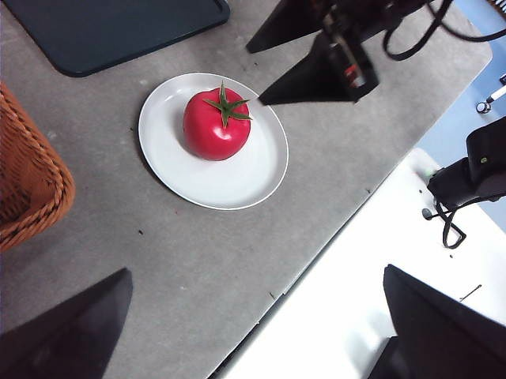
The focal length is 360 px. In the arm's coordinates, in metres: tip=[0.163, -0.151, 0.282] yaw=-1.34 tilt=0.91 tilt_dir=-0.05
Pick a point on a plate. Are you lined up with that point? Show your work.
Plate: at (238, 181)
Where the gripper would land if it went straight down: (168, 347)
Gap right in the picture ≈ 0.061 m
Gap up in the picture ≈ 0.186 m
Picture right, in the arm's axes = (cos(yaw), sin(yaw)) = (cos(-1.34), sin(-1.34)) = (0.229, -0.973)
Picture up, in the arm's axes = (-sin(yaw), cos(yaw)) = (0.973, 0.229)
Move = gap right × picture right + gap up × picture up = 0.061 × (0.229, -0.973) + 0.186 × (0.973, 0.229) = (0.195, -0.017) m
New position = tip + move = (0.163, -0.151) + (0.195, -0.017) = (0.358, -0.168) m
Distance to move = √(0.195² + (-0.017)²) = 0.196 m
Lined up (within 0.02 m)? 0.196 ≥ 0.02, so no
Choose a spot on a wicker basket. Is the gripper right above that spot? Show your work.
Wicker basket: at (37, 189)
Where the gripper would land if it went straight down: (168, 347)
Gap right in the picture ≈ -0.134 m
Gap up in the picture ≈ 0.121 m
Picture right, in the arm's axes = (cos(yaw), sin(yaw)) = (cos(-1.34), sin(-1.34)) = (0.229, -0.973)
Picture up, in the arm's axes = (-sin(yaw), cos(yaw)) = (0.973, 0.229)
Move = gap right × picture right + gap up × picture up = -0.134 × (0.229, -0.973) + 0.121 × (0.973, 0.229) = (0.087, 0.158) m
New position = tip + move = (0.163, -0.151) + (0.087, 0.158) = (0.250, 0.007) m
Distance to move = √(0.087² + 0.158²) = 0.180 m
Lined up (within 0.02 m)? 0.180 ≥ 0.02, so no
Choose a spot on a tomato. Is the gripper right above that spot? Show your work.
Tomato: at (217, 124)
Where the gripper would land if it went straight down: (168, 347)
Gap right in the picture ≈ 0.018 m
Gap up in the picture ≈ 0.219 m
Picture right, in the arm's axes = (cos(yaw), sin(yaw)) = (cos(-1.34), sin(-1.34)) = (0.229, -0.973)
Picture up, in the arm's axes = (-sin(yaw), cos(yaw)) = (0.973, 0.229)
Move = gap right × picture right + gap up × picture up = 0.018 × (0.229, -0.973) + 0.219 × (0.973, 0.229) = (0.217, 0.033) m
New position = tip + move = (0.163, -0.151) + (0.217, 0.033) = (0.380, -0.118) m
Distance to move = √(0.217² + 0.033²) = 0.219 m
Lined up (within 0.02 m)? 0.219 ≥ 0.02, so no
